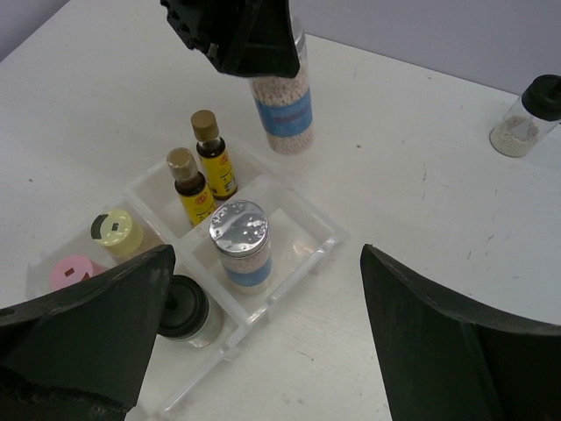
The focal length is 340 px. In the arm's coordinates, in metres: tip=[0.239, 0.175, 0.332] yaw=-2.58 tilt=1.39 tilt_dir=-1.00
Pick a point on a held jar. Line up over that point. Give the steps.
Held jar: pixel (282, 107)
Spot straight below the gripper: (287, 350)
Gap right in the image ≈ 0.002 m
Gap up in the image ≈ 0.193 m
Image right, in the arm's axes = (cos(yaw), sin(yaw)) = (cos(-2.58), sin(-2.58)) = (-0.846, -0.533)
Image up, in the arm's axes = (-sin(yaw), cos(yaw)) = (0.533, -0.846)
Move = gap right × image right + gap up × image up = 0.002 × (-0.846, -0.533) + 0.193 × (0.533, -0.846) = (0.101, -0.164) m
Goal = tip + move = (0.239, 0.175) + (0.101, -0.164) = (0.340, 0.011) m
Length of the move = √(0.101² + (-0.164)²) = 0.193 m
Lined up already (within 0.02 m)? 0.193 ≥ 0.02, so no
